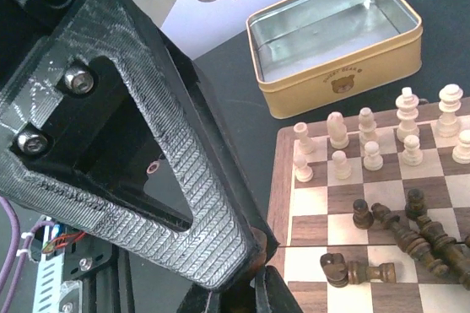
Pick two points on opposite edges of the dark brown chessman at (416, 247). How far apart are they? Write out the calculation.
Physical span ~ 6.5 cm
Edges: (372, 208), (445, 273)
Span in the image = sqrt((445 - 372)**2 + (273 - 208)**2) = 98 px
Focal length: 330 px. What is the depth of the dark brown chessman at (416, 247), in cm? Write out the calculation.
Distance = focal length * physical span / span in the image = 330 * 6.5 / 98 = 21.9 cm
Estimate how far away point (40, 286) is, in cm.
40.4
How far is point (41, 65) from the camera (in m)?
0.088
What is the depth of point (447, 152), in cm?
27.3
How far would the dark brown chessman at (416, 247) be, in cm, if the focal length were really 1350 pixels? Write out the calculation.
Distance = focal length * physical span / span in the image = 1350 * 6.5 / 98 = 89.5 cm
